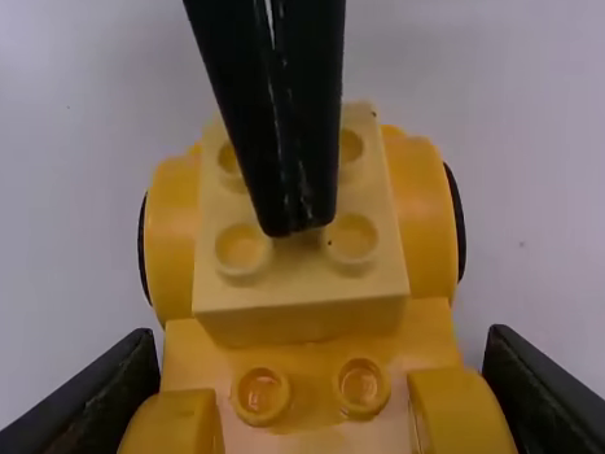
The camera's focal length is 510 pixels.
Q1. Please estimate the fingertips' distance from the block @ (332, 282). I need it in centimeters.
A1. 2.6 centimeters

